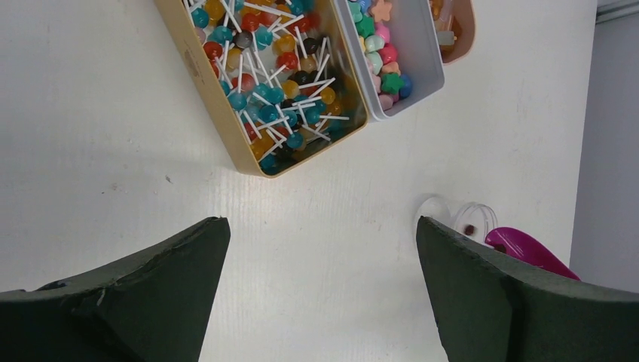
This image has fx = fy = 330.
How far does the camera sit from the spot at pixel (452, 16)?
It's roughly 37.8 centimetres from the lens.

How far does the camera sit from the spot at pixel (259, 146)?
It's roughly 26.4 centimetres from the lens.

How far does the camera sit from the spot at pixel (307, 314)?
It's roughly 32.8 centimetres from the lens.

